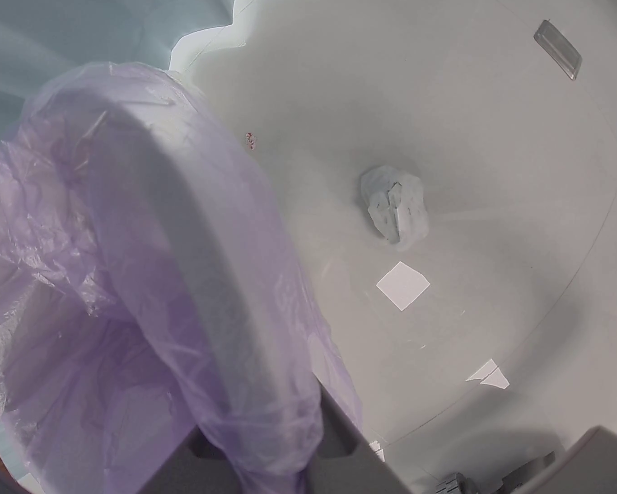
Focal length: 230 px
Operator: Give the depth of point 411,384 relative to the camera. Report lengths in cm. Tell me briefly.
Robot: Around 35.4 cm.
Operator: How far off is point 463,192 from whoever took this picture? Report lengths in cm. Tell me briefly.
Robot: Roughly 32.2 cm.
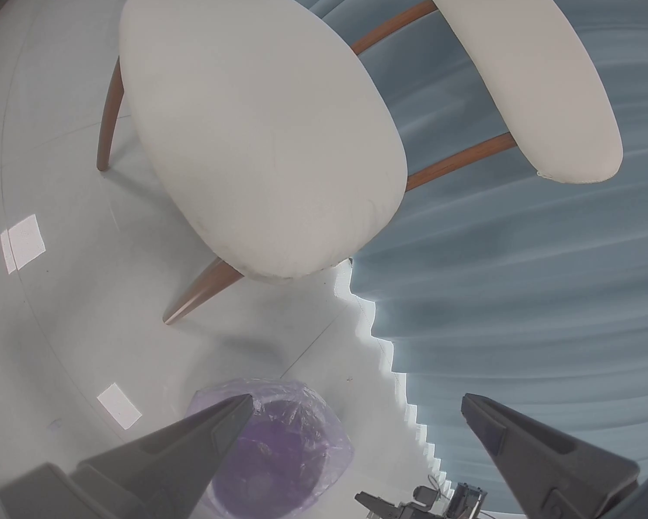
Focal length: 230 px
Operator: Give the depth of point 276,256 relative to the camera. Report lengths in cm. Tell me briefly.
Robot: Around 13.4 cm.
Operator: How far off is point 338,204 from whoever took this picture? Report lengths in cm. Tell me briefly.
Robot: Roughly 17.4 cm.
